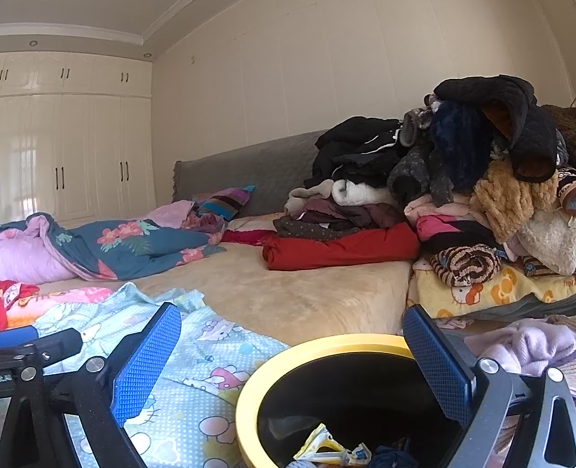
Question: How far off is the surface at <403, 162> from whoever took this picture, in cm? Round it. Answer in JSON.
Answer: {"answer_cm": 82}

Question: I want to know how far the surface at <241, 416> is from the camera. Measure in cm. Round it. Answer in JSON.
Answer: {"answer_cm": 23}

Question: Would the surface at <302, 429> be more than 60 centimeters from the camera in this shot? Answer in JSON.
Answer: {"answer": false}

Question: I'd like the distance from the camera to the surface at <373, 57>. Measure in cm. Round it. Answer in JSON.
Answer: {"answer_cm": 146}

